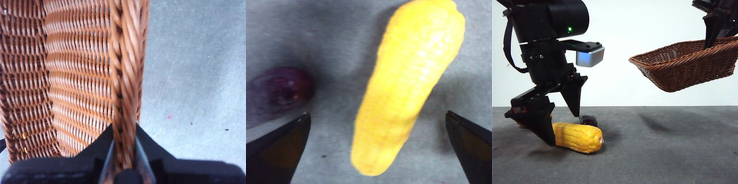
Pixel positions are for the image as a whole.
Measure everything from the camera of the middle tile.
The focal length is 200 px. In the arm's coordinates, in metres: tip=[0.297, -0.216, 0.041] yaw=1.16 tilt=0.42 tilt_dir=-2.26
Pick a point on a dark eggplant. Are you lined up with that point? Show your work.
Dark eggplant: at (276, 90)
Spot straight below the gripper: (378, 118)
Offset right in the picture ≈ -0.080 m
Offset up in the picture ≈ 0.012 m
Picture right, in the arm's axes = (cos(yaw), sin(yaw)) = (cos(1.16), sin(1.16)) = (0.399, 0.917)
Picture up, in the arm's axes = (-sin(yaw), cos(yaw)) = (-0.917, 0.399)
Move = offset right × picture right + offset up × picture up = -0.080 × (0.399, 0.917) + 0.012 × (-0.917, 0.399) = (-0.043, -0.069) m
Target = tip + move = (0.297, -0.216) + (-0.043, -0.069) = (0.254, -0.285) m
Length of the move = √((-0.043)² + (-0.069)²) = 0.081 m
Lined up (within 0.02 m)? 0.081 ≥ 0.02, so no
